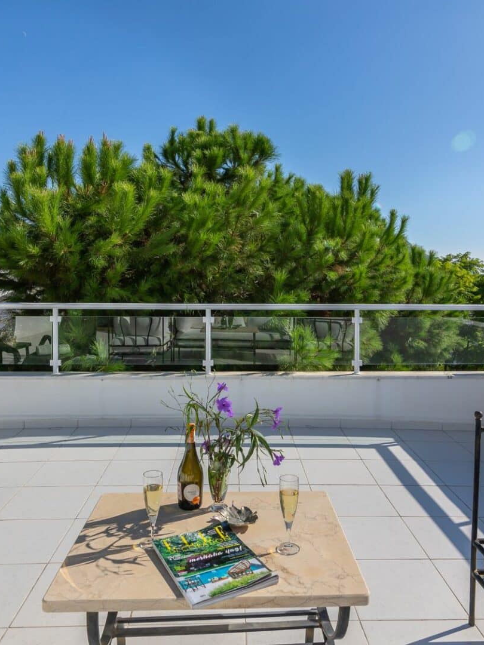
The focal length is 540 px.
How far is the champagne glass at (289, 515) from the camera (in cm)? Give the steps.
Edge pixels: (288, 474), (288, 555)
Real size ≈ 24.6 cm
Size in pixels = 555 − 474 = 81 px
Depth = focal length × real size ÷ size in pixels = 540 × 24.6 ÷ 81 = 164.0 cm
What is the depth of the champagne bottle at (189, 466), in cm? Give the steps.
Edge pixels: (190, 423), (190, 511)
Real size ≈ 30.1 cm
Size in pixels = 511 − 423 = 88 px
Depth = focal length × real size ÷ size in pixels = 540 × 30.1 ÷ 88 = 184.7 cm
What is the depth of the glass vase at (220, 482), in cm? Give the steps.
Edge pixels: (218, 459), (218, 511)
Real size ≈ 17.3 cm
Size in pixels = 511 − 459 = 52 px
Depth = focal length × real size ÷ size in pixels = 540 × 17.3 ÷ 52 = 179.7 cm
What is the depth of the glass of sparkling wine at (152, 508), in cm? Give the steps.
Edge pixels: (150, 470), (149, 547)
Real size ≈ 24.1 cm
Size in pixels = √((150 − 149)² + (547 − 470)²) = 77 px
Depth = focal length × real size ÷ size in pixels = 540 × 24.1 ÷ 77 = 169.0 cm
